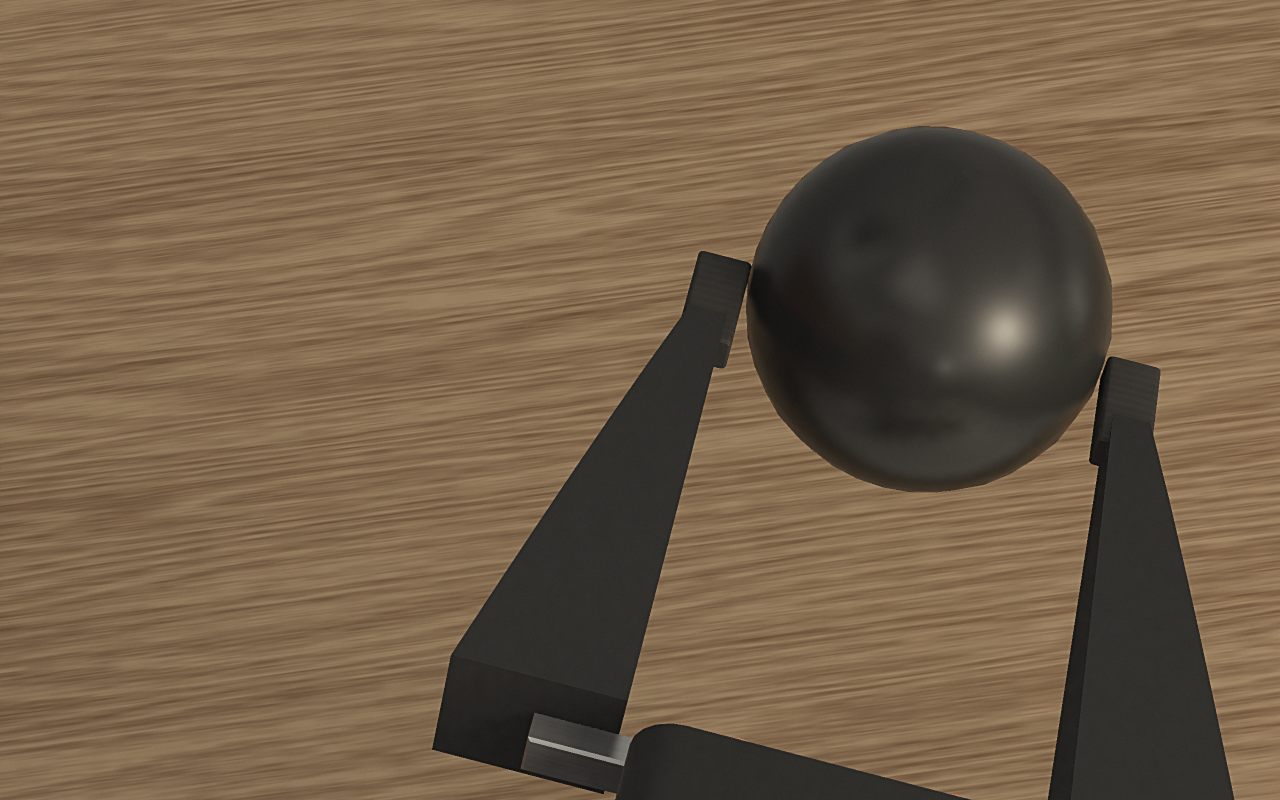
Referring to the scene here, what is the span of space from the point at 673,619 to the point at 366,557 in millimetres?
214

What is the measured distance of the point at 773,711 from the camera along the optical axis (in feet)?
7.174

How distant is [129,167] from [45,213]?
0.241ft

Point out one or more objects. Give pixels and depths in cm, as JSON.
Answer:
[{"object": "ball", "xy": [929, 309], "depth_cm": 59.9}]

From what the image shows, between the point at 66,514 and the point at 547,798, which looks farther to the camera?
the point at 66,514

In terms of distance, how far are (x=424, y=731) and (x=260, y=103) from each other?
0.623 meters

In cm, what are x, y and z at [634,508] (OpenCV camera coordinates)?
(-0.1, 1.8, 57.3)

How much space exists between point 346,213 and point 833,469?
440 millimetres

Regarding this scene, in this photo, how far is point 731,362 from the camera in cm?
239.7

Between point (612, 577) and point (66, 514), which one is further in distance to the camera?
point (66, 514)

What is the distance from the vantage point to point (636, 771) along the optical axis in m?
0.526

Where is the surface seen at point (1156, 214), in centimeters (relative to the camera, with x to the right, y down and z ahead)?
(36.7, -13.2, 246.5)

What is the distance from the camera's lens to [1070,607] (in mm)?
2226

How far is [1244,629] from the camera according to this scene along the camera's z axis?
7.228 feet

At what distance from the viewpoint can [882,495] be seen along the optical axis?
230.3 centimetres

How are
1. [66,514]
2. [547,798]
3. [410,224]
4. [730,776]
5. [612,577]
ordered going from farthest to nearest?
[410,224] → [66,514] → [547,798] → [612,577] → [730,776]

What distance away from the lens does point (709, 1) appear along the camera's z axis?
8.725 feet

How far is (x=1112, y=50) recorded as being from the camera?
258.7 cm
